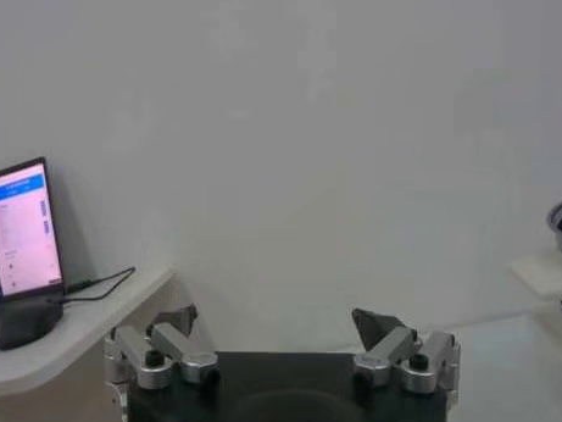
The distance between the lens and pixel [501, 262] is six hundred thirty-two millimetres.
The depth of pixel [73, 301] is six hundred thirty-three millimetres.
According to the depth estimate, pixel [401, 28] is five hundred ninety-eight millimetres from the camera.
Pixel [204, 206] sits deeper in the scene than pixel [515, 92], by one hundred one millimetres.
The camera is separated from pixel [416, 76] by six hundred six millimetres.
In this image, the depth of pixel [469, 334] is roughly six hundred nineteen millimetres.
